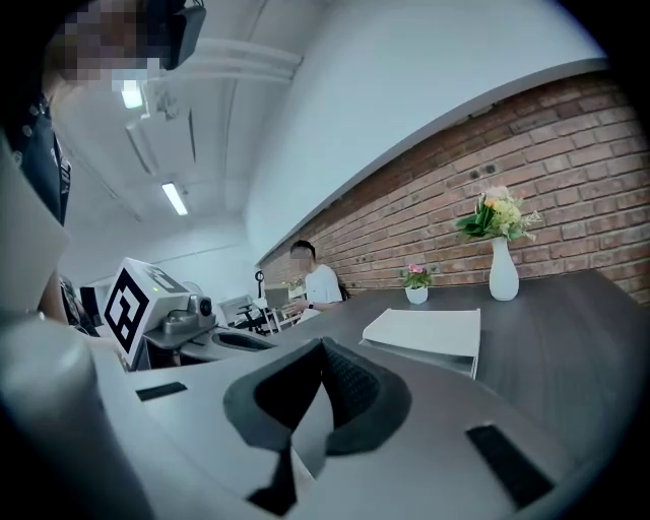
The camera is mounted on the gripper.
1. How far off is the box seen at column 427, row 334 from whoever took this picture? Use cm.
About 27.1 centimetres.
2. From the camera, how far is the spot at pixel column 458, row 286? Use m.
The depth is 0.562 metres.
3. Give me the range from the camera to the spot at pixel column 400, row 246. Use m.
I'd say 0.790 metres.
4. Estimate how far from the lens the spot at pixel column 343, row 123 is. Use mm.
722 millimetres from the camera.
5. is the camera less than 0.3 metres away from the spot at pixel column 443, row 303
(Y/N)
N.
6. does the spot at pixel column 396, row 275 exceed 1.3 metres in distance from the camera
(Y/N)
N.
